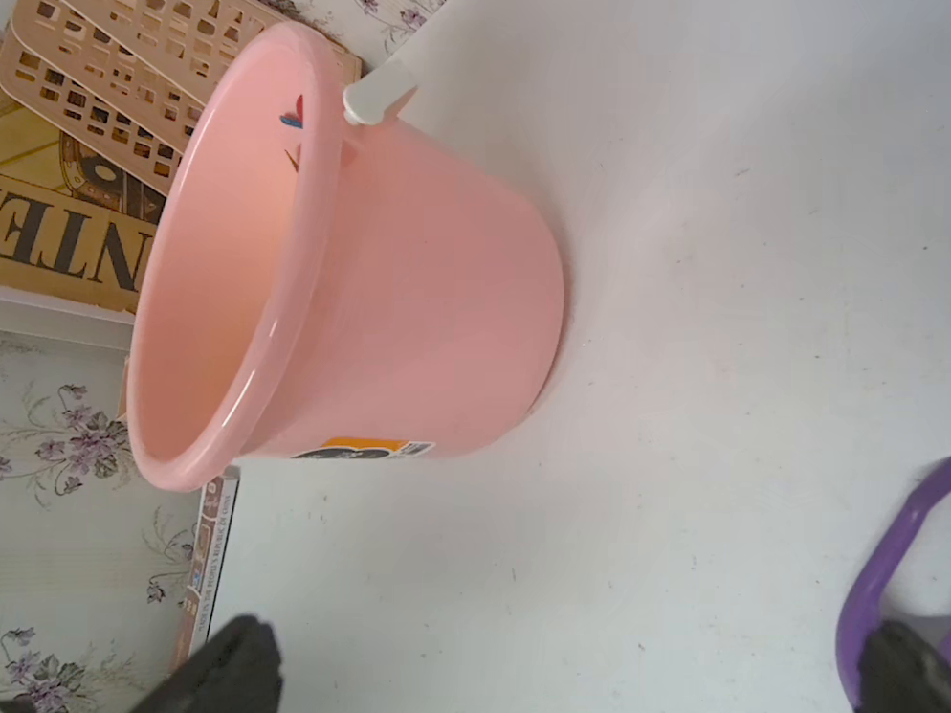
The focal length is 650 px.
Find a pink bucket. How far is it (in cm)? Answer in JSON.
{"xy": [351, 303], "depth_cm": 27.4}
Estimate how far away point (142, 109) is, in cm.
59.8
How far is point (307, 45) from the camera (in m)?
0.284
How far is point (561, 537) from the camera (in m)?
0.356
